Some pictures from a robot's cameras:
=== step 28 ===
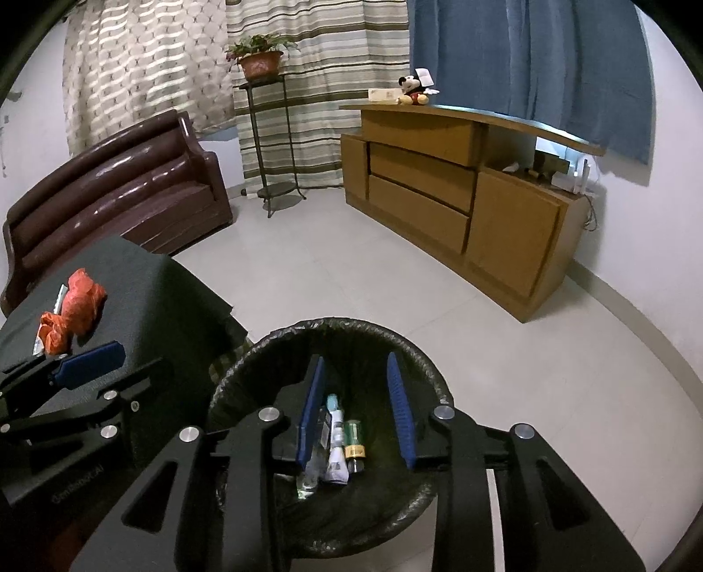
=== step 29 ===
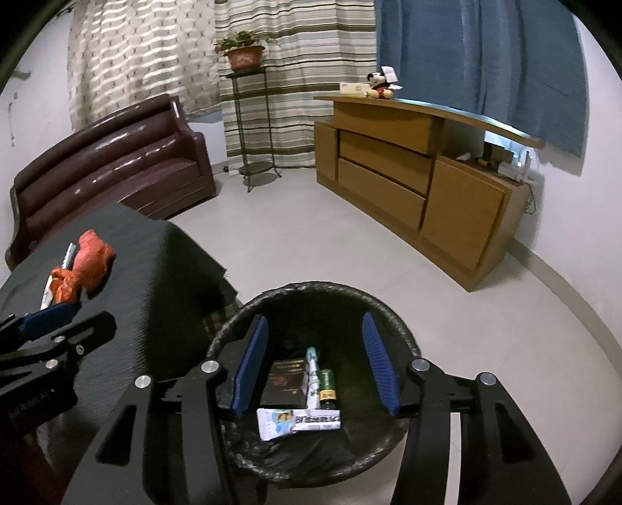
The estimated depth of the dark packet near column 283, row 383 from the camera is 29.1 centimetres.
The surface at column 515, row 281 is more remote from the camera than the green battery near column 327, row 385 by 59.8 centimetres.
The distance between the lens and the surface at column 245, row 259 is 114.7 centimetres.
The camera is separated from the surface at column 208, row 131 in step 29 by 185.4 centimetres.
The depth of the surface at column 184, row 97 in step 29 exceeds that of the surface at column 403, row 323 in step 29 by 131.2 centimetres.
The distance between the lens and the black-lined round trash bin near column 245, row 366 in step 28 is 28.3 centimetres.
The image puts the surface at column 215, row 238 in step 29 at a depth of 130.2 centimetres.
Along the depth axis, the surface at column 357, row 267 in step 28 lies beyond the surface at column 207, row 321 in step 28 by 90.9 centimetres.
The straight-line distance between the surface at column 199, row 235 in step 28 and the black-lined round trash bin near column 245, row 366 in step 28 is 163.9 centimetres.
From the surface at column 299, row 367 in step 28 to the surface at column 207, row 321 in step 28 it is 13.4 centimetres.
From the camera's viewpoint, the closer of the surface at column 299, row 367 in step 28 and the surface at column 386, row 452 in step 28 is the surface at column 386, row 452 in step 28.
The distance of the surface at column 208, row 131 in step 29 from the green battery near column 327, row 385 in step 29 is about 233.7 centimetres.
